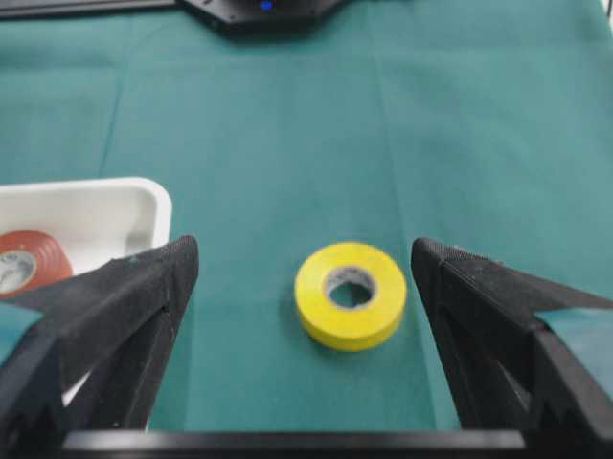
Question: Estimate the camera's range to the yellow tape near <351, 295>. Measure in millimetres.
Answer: The depth is 430 mm.

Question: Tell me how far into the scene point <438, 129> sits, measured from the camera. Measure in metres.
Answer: 0.528 m, roughly.

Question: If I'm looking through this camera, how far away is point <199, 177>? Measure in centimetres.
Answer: 50.5 cm or so.

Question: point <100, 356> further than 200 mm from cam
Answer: No.

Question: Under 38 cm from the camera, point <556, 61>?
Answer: No.

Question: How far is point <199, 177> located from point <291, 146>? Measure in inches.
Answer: It comes to 3.2 in.

